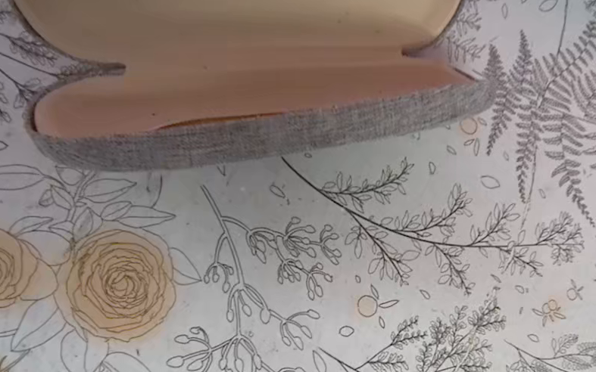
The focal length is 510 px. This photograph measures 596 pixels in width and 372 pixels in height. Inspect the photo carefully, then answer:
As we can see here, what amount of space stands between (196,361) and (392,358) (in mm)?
81

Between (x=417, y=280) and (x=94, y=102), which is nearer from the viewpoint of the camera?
(x=94, y=102)

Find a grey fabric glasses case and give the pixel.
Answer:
[238, 13]

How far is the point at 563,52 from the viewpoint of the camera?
25.3 centimetres

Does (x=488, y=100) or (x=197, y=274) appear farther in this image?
(x=197, y=274)

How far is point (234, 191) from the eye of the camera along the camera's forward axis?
0.713 feet

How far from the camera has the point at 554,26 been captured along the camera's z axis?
25.4 centimetres

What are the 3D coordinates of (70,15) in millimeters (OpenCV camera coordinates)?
(-71, -50, 200)

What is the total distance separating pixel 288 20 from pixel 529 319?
164mm

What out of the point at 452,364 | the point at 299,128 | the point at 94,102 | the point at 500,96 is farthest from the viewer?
the point at 500,96

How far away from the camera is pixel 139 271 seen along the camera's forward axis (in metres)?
0.207

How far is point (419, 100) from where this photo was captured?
0.582 ft

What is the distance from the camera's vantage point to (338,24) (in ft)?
0.737

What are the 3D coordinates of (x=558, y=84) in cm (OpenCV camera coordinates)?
(13.2, -4.9, 25.0)

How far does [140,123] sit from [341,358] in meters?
0.113

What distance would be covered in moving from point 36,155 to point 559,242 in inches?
8.82

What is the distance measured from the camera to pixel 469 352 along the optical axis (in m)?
0.218

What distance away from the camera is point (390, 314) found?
21.7 cm
